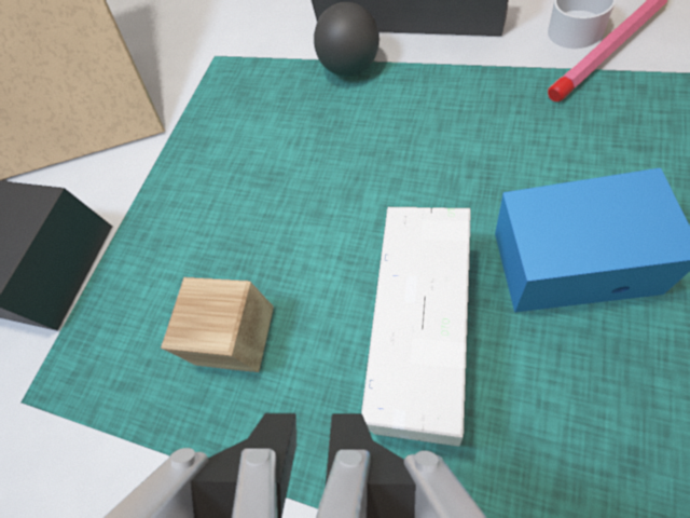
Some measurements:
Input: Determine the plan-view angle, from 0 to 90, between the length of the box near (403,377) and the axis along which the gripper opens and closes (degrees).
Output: 82
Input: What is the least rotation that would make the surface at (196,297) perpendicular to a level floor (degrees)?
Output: 90
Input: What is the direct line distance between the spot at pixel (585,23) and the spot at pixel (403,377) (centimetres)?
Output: 23.5
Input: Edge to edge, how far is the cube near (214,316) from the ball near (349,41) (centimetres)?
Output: 15.5
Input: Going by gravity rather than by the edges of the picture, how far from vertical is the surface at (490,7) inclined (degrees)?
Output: 0
